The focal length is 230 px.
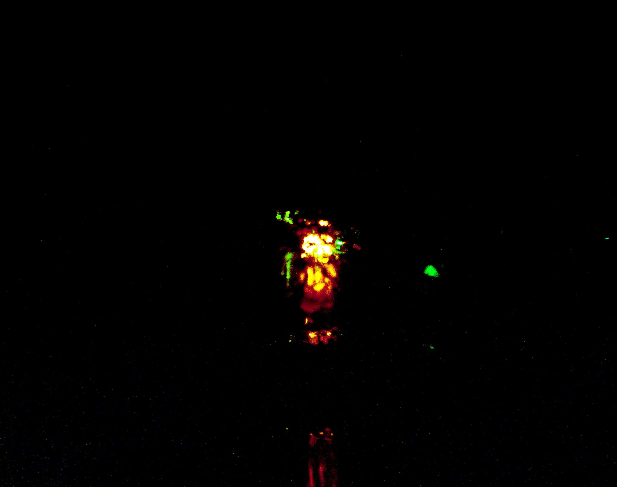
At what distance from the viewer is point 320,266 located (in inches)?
697

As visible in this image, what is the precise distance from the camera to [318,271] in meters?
17.6

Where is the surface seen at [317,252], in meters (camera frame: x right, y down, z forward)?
(0.40, 0.80, 17.64)

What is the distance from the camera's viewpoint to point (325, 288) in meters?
7.62

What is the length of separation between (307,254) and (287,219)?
32811 mm

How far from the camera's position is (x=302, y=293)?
7.09 metres

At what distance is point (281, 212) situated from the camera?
147ft

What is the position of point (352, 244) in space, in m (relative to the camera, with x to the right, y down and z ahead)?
(7.89, 0.53, 46.26)

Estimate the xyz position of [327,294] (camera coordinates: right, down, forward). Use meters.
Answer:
(0.45, 1.53, 6.91)

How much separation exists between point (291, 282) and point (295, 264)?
289 inches

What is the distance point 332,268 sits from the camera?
13544 mm

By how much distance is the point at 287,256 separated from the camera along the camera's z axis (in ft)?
162

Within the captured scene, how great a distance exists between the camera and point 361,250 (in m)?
28.4

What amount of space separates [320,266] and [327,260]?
0.75 metres

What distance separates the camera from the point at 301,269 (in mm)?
12984

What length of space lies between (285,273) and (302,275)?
32.3 inches
